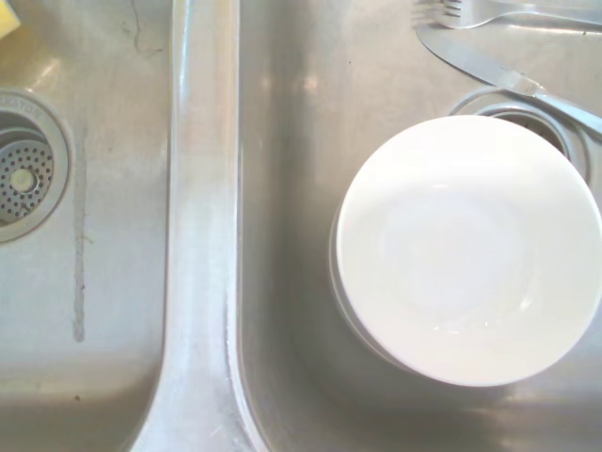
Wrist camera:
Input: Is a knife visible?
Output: yes
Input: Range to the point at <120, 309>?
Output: Looks like 40.5 centimetres.
